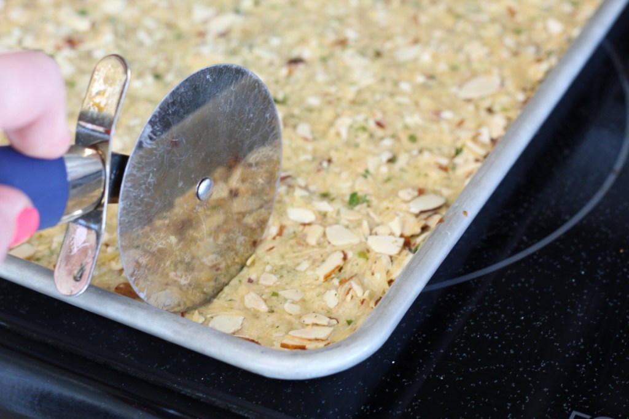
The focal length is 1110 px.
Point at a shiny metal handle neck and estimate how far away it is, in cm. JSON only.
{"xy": [83, 181], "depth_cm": 31.2}
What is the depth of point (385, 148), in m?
0.435
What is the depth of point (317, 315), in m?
0.360
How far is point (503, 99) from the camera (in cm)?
46.2
